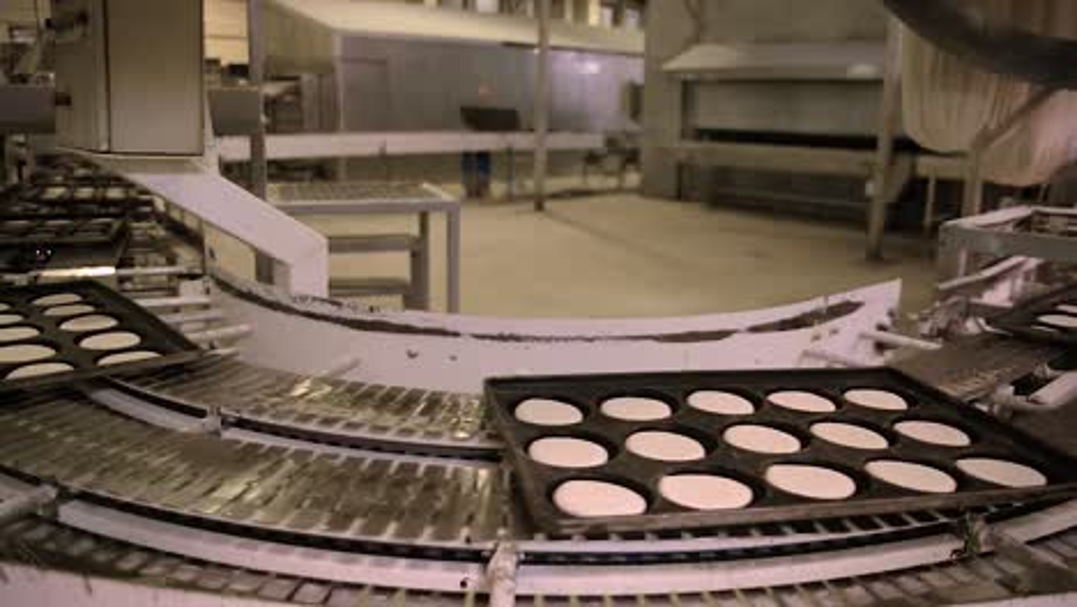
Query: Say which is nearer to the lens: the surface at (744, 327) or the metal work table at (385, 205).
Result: surface at (744, 327)
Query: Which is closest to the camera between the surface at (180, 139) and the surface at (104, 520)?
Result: surface at (104, 520)
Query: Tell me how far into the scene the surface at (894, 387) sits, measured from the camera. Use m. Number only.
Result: 2.34
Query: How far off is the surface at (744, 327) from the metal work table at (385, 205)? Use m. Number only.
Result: 1.74
